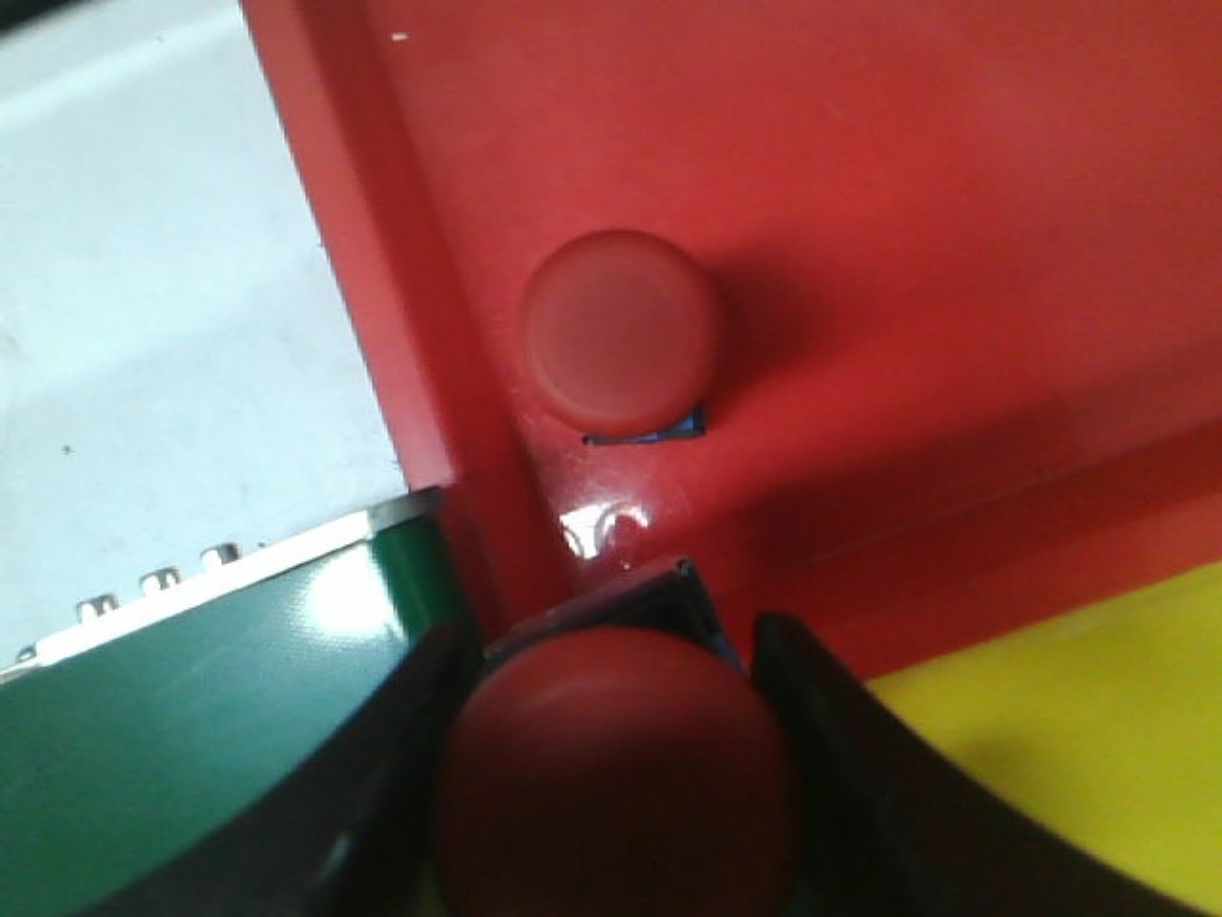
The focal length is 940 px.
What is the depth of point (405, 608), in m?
0.180
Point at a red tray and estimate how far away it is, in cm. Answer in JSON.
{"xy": [948, 205], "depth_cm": 23.9}
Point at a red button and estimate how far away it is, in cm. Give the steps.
Pixel: (621, 314)
Endpoints: (621, 232), (621, 436)
Size in pixels = 436 - 232 = 204 px
Real size ≈ 3.7 cm
Distance = focal length * real size / size in pixels = 940 * 3.7 / 204 = 17.0 cm
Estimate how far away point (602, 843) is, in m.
0.084
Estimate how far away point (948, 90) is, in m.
0.241
